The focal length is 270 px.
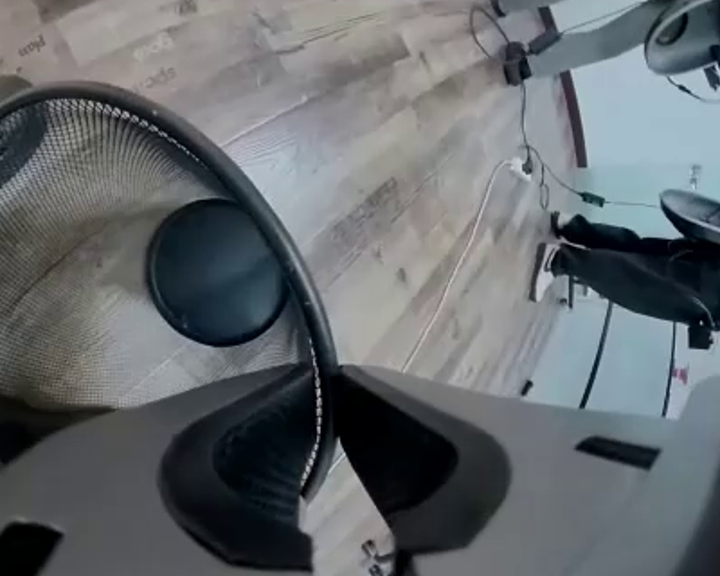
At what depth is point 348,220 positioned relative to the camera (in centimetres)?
48.7

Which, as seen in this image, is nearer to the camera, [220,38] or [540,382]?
[220,38]

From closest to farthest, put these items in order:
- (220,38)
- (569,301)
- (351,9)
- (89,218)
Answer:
(89,218)
(220,38)
(351,9)
(569,301)

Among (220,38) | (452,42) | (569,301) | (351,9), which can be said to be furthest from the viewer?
(569,301)

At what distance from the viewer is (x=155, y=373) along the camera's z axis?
326mm

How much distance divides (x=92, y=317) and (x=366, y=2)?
2.532 ft

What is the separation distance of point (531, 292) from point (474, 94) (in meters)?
1.02

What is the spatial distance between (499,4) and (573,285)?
183.6cm

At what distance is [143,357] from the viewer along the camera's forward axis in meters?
0.31

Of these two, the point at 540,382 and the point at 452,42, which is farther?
the point at 540,382

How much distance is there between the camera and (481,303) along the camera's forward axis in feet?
3.06

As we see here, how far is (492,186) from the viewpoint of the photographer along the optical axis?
33.49 inches

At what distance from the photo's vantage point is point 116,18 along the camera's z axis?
0.519 ft

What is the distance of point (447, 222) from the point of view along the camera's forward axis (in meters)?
0.70

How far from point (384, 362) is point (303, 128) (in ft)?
1.73

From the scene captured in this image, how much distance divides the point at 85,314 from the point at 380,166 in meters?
0.55

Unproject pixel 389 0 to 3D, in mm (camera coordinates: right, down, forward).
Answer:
(96, -667, 429)

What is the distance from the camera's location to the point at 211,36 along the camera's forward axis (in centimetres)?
25.1

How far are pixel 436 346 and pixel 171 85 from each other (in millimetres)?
835

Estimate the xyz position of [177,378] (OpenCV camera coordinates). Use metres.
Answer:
(-0.261, 0.144, 0.347)

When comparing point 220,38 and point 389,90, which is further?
point 389,90

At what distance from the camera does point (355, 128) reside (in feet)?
1.48

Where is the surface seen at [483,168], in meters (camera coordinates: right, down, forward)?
(0.408, -0.370, 0.792)
